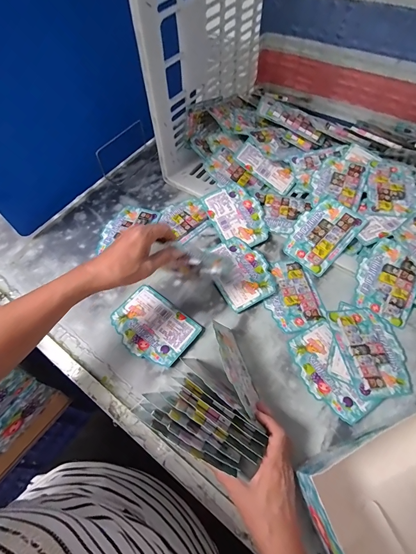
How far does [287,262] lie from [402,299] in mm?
203

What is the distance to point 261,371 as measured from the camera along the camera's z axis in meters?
0.475

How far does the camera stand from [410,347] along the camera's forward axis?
48.7cm

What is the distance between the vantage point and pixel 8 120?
1.537ft

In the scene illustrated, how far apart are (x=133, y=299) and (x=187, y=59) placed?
0.463 metres

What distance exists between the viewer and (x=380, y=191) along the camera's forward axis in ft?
1.931

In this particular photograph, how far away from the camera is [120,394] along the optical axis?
1.508 ft

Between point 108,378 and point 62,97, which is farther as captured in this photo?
point 62,97

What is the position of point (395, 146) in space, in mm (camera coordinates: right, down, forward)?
(416, -291, 650)

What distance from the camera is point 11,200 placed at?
546 mm

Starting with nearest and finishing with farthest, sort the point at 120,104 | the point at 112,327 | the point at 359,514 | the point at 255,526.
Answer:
the point at 255,526
the point at 359,514
the point at 112,327
the point at 120,104

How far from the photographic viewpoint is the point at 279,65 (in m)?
0.746

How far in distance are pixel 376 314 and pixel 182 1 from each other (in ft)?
2.027

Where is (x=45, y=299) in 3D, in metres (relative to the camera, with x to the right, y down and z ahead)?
(-0.189, 0.026, 0.342)

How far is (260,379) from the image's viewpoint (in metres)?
0.470

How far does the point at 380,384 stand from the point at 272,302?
0.668 feet

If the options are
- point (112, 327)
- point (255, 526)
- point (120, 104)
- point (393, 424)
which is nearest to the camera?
point (255, 526)

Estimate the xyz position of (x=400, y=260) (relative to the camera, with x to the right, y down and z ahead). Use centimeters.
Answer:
(34.1, -2.9, 51.8)

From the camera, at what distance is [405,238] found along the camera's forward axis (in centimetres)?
52.6

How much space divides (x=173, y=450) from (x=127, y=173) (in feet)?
1.992

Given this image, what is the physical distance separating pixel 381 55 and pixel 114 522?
907 millimetres

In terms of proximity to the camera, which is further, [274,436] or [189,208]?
[189,208]
